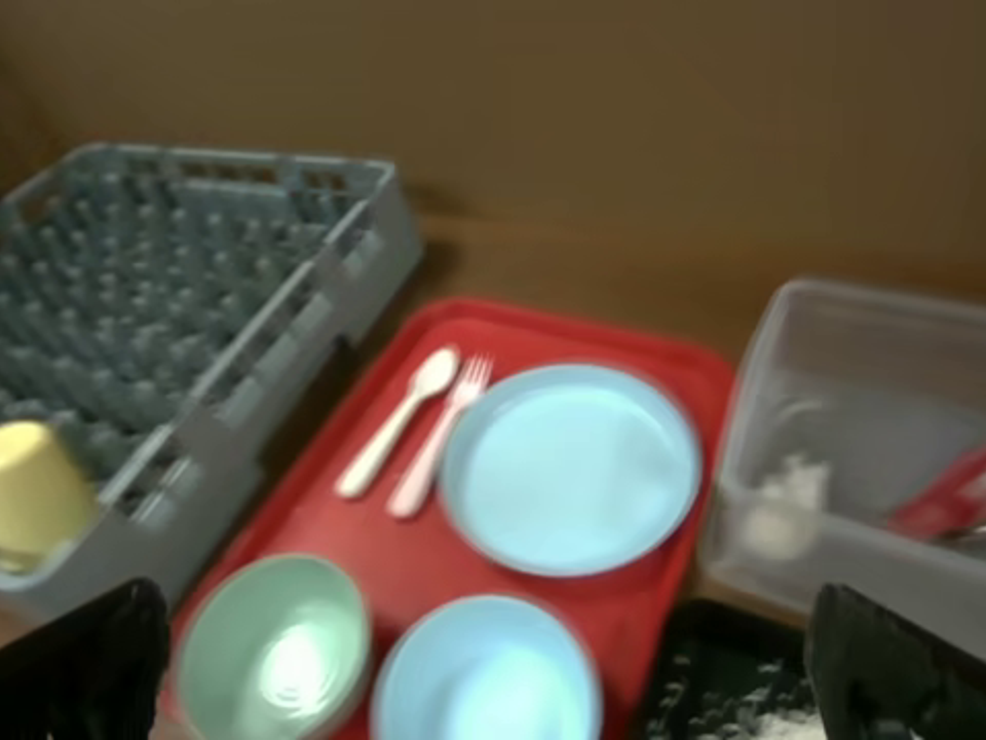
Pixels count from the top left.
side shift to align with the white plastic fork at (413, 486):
58 mm left
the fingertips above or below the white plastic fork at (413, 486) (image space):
below
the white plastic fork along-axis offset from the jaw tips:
353 mm
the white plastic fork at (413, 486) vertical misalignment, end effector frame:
222 mm down
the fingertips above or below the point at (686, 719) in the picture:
above
